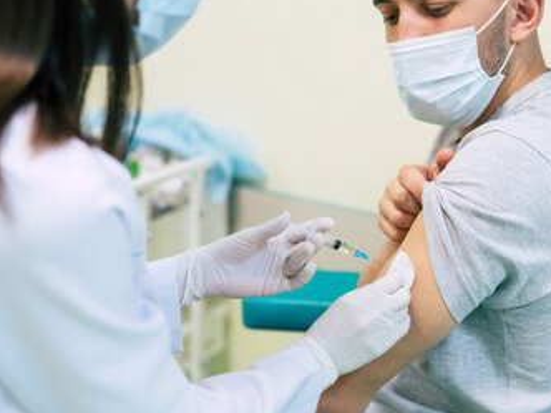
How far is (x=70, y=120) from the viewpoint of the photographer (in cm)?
83

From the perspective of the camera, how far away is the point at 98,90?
3.66 feet

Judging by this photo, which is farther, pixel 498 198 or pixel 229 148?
pixel 229 148

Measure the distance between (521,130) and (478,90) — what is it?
145mm

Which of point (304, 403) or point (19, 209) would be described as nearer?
point (19, 209)

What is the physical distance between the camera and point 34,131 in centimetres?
79

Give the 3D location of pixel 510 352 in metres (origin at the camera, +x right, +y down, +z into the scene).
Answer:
(0.33, 0.20, 1.17)

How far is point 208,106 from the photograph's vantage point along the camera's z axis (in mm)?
2293

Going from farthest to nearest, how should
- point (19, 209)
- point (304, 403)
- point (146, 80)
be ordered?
point (146, 80)
point (304, 403)
point (19, 209)

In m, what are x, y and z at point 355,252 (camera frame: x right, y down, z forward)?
(0.12, 0.07, 1.30)

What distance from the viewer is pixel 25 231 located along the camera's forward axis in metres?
0.73

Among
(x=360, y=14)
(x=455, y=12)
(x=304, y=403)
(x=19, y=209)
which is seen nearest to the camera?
(x=19, y=209)

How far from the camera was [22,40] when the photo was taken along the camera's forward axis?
0.81 metres

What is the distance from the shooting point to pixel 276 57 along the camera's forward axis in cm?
213

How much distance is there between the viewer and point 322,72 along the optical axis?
207 cm

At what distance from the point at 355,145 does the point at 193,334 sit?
0.66 metres

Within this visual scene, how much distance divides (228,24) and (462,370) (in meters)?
1.27

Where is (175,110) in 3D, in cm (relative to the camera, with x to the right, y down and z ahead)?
(-26, -25, 229)

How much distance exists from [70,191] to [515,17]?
2.62 ft

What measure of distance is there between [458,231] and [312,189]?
1.09 metres

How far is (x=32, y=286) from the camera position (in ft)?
2.45

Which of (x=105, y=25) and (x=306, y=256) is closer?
(x=105, y=25)

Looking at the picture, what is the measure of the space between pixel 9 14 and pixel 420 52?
642 mm
